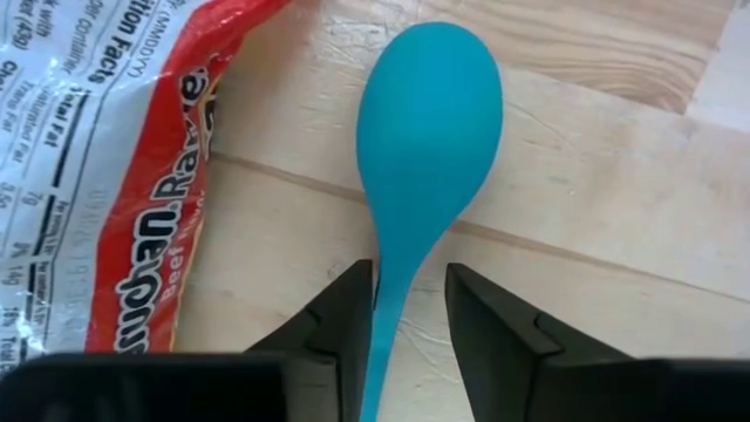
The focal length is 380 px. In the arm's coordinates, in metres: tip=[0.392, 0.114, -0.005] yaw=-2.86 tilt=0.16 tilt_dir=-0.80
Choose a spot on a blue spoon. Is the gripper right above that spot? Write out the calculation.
Blue spoon: at (424, 129)
Going straight down, the gripper lands at: (411, 275)
Offset right in the image ≈ 0.002 m
Offset up in the image ≈ 0.041 m
Image right, in the arm's axes = (cos(yaw), sin(yaw)) = (cos(-2.86), sin(-2.86)) = (-0.961, -0.278)
Image up, in the arm's axes = (-sin(yaw), cos(yaw)) = (0.278, -0.961)
Move = offset right × image right + offset up × image up = 0.002 × (-0.961, -0.278) + 0.041 × (0.278, -0.961) = (0.009, -0.040) m
Target = tip + move = (0.392, 0.114) + (0.009, -0.040) = (0.401, 0.074) m
Length of the move = √(0.009² + (-0.040)²) = 0.041 m
Lined up (within 0.02 m)? 0.041 ≥ 0.02, so no
